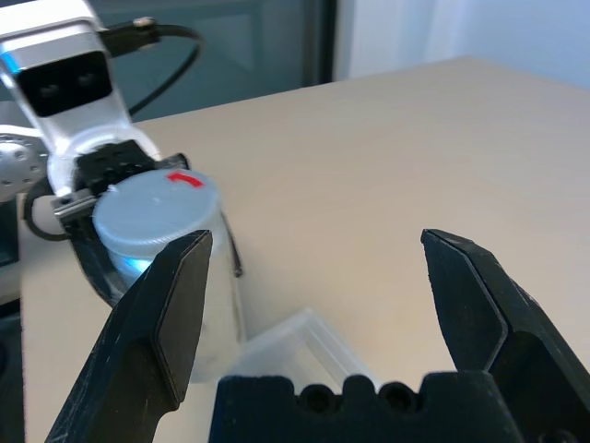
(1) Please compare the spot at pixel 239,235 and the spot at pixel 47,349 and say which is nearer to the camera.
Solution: The spot at pixel 47,349.
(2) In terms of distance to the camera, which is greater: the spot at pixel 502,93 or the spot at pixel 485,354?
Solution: The spot at pixel 502,93.
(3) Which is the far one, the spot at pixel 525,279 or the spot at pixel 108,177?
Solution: The spot at pixel 525,279.
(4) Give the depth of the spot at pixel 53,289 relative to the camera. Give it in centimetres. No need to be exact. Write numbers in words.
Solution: Forty-one centimetres.
